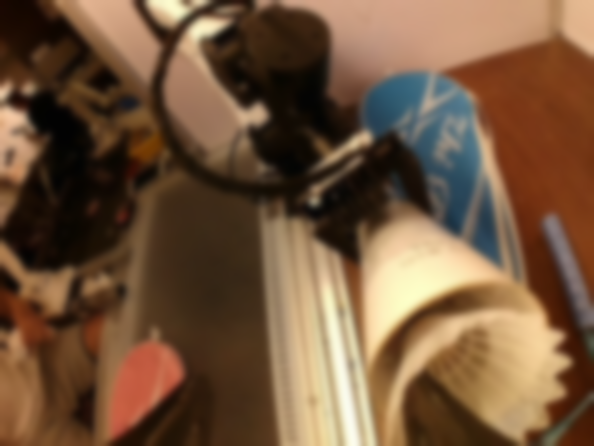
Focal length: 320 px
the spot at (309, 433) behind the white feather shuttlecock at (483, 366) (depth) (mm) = 239
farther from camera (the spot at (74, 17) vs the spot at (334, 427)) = spot at (74, 17)
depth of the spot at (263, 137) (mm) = 469
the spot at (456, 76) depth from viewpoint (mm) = 571
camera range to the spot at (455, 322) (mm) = 81
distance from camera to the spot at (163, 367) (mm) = 475
